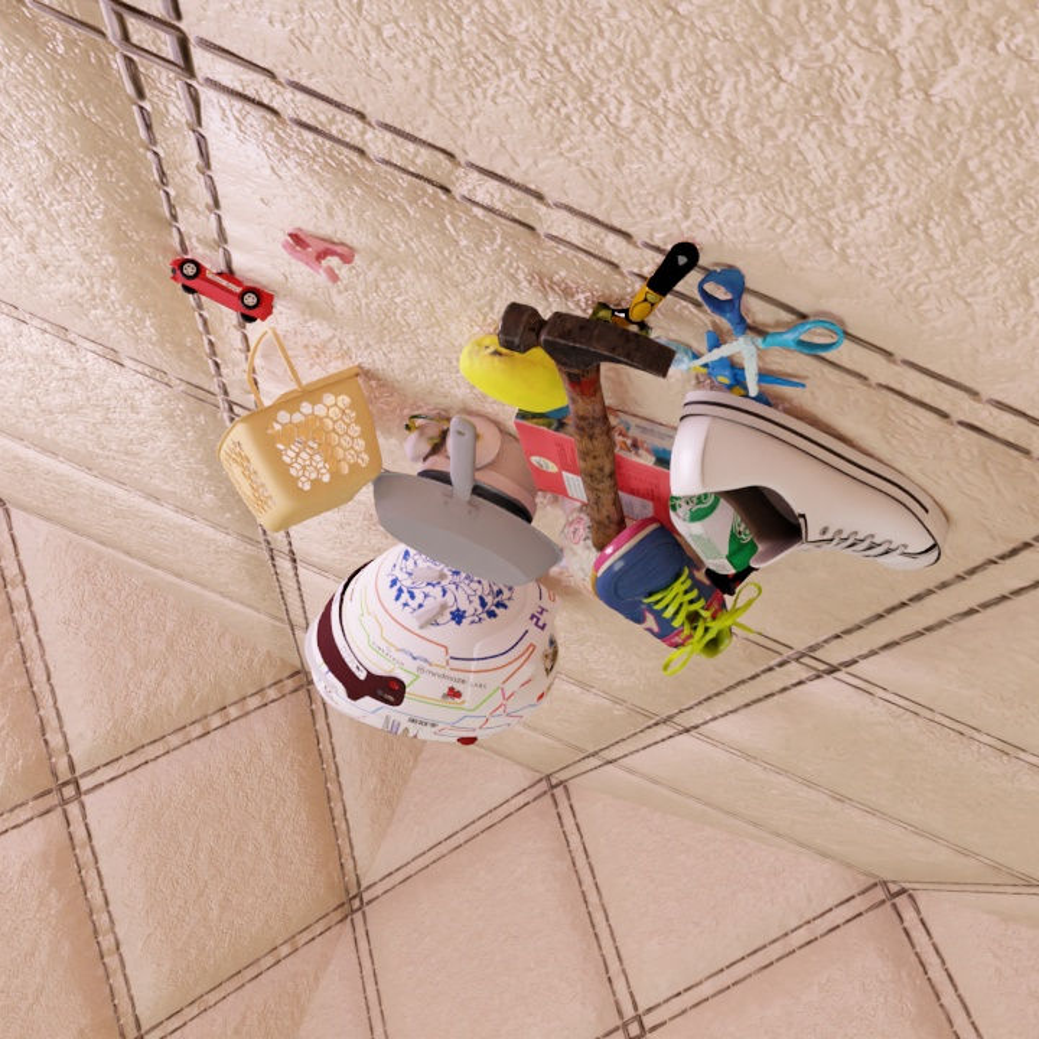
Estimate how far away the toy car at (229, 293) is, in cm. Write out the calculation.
Edge pixels: (170, 267), (272, 314)
True size parallel to the image plane ≈ 9.4 cm
Size in pixels = √((272 − 170)² + (314 − 267)²) = 112 px
Focal length ≈ 1320 px
Depth = focal length × true size / size in pixels = 1320 × 9.4 / 112 = 110.8 cm
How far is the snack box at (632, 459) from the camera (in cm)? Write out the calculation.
Edge pixels: (516, 434), (674, 434)
True size parallel to the image plane ≈ 13.4 cm
Size in pixels = 674 − 516 = 158 px
Depth = focal length × true size / size in pixels = 1320 × 13.4 / 158 = 111.9 cm
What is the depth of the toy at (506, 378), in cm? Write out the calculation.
Edge pixels: (458, 359), (566, 393)
True size parallel to the image plane ≈ 8.8 cm
Size in pixels = √((566 − 458)² + (393 − 359)²) = 113 px
Depth = focal length × true size / size in pixels = 1320 × 8.8 / 113 = 102.8 cm
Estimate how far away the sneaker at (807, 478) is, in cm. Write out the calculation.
Edge pixels: (676, 428), (938, 559)
True size parallel to the image plane ≈ 21.6 cm
Size in pixels = √((938 − 676)² + (559 − 428)²) = 293 px
Depth = focal length × true size / size in pixels = 1320 × 21.6 / 293 = 97.3 cm
